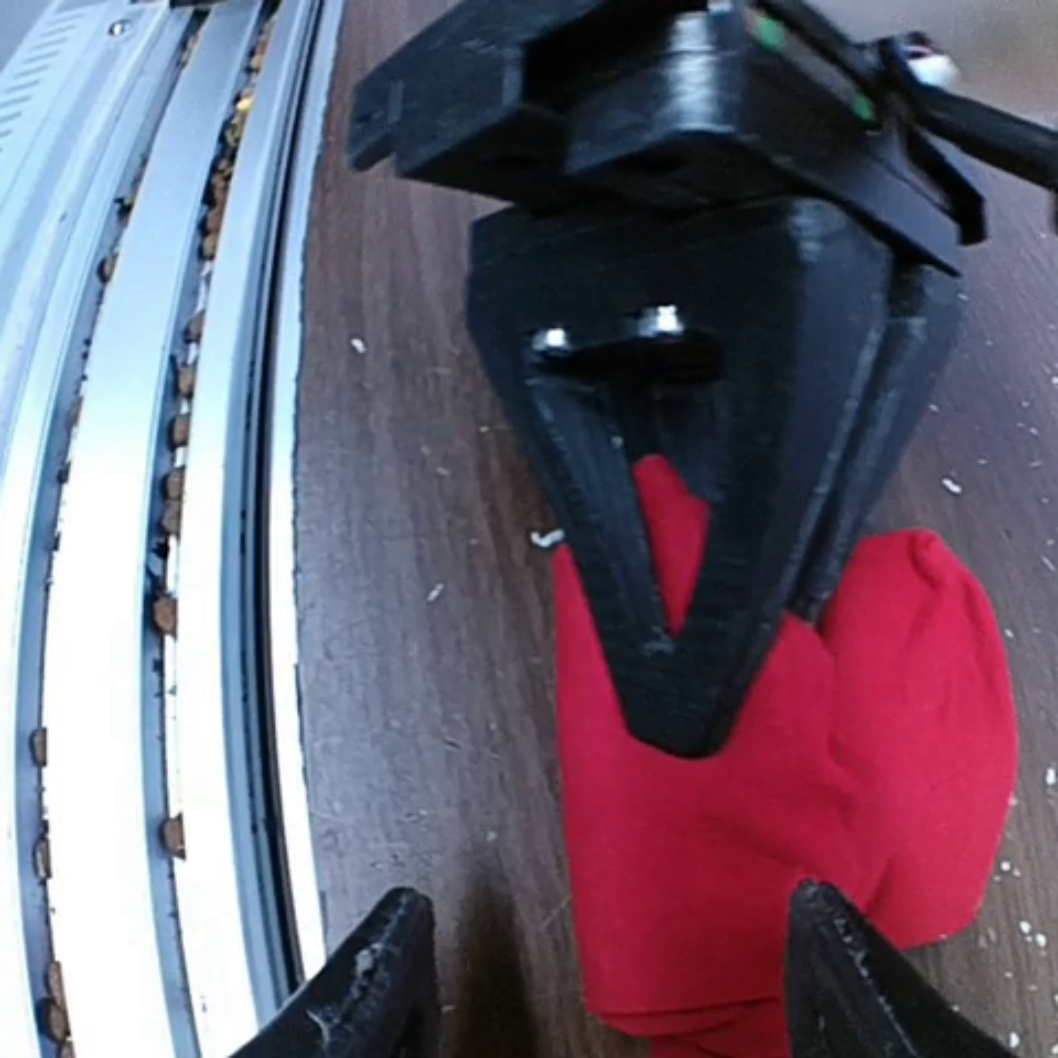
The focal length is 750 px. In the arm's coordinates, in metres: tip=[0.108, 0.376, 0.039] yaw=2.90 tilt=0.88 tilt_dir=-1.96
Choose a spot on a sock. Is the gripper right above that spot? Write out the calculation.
Sock: pixel (878, 730)
Going straight down, the gripper lands at: (598, 920)
Gap right in the picture ≈ 0.051 m
Gap up in the picture ≈ 0.030 m
Picture right, in the arm's axes = (cos(yaw), sin(yaw)) = (cos(2.90), sin(2.90)) = (-0.971, 0.239)
Picture up, in the arm's axes = (-sin(yaw), cos(yaw)) = (-0.239, -0.971)
Move = gap right × picture right + gap up × picture up = 0.051 × (-0.971, 0.239) + 0.030 × (-0.239, -0.971) = (-0.057, -0.017) m
New position = tip + move = (0.108, 0.376) + (-0.057, -0.017) = (0.051, 0.359) m
Distance to move = √((-0.057)² + (-0.017)²) = 0.059 m
Lined up (within 0.02 m)? 0.059 ≥ 0.02, so no
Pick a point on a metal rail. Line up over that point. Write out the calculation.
Metal rail: pixel (146, 556)
Going straight down, the gripper lands at: (598, 920)
Gap right in the picture ≈ -0.090 m
Gap up in the picture ≈ 0.062 m
Picture right, in the arm's axes = (cos(yaw), sin(yaw)) = (cos(2.90), sin(2.90)) = (-0.971, 0.239)
Picture up, in the arm's axes = (-sin(yaw), cos(yaw)) = (-0.239, -0.971)
Move = gap right × picture right + gap up × picture up = -0.090 × (-0.971, 0.239) + 0.062 × (-0.239, -0.971) = (0.073, -0.082) m
New position = tip + move = (0.108, 0.376) + (0.073, -0.082) = (0.181, 0.294) m
Distance to move = √(0.073² + (-0.082)²) = 0.110 m
Lined up before moving (within 0.02 m)? 0.110 ≥ 0.02, so no
